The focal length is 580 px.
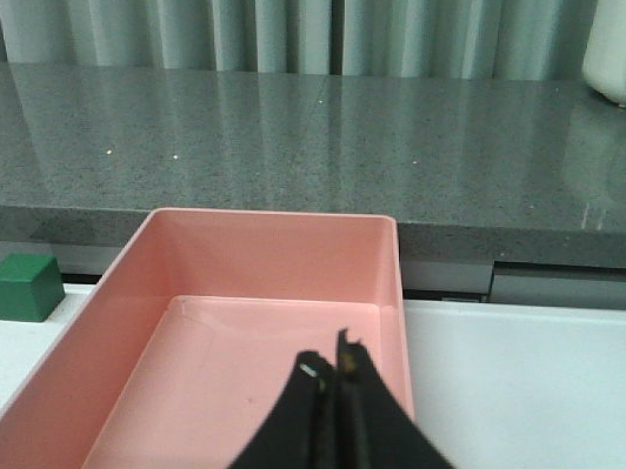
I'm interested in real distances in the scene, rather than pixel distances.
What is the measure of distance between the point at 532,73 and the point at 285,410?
1.158 metres

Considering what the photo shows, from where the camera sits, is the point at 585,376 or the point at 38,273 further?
the point at 38,273

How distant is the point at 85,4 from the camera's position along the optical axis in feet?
3.714

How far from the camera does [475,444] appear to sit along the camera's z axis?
447 millimetres

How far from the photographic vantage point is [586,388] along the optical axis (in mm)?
500

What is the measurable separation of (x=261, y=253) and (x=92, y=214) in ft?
0.582

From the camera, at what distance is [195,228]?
574 millimetres

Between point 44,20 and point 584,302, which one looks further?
point 44,20

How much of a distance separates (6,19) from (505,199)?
1.029 meters

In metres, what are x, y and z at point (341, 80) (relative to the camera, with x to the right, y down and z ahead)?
(0.052, -0.275, 1.036)

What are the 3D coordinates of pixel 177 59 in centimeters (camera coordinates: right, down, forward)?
(-27.0, -34.8, 116.0)

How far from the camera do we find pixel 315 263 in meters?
0.583

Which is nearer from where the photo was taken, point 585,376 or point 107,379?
point 107,379

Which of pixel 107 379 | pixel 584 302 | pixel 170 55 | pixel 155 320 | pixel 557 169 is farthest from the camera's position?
pixel 170 55

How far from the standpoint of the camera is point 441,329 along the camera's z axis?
1.870ft

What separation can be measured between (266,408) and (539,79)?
2.957ft

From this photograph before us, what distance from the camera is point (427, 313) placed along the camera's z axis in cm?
59.3

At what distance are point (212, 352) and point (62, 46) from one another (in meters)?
0.916

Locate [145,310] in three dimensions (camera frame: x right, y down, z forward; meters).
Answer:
(-0.155, 0.071, 0.539)

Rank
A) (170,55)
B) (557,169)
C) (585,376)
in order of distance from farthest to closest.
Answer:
(170,55), (557,169), (585,376)

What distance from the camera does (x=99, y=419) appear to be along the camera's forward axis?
17.77 inches

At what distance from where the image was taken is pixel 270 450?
0.078 meters

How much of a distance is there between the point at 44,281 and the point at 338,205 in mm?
303
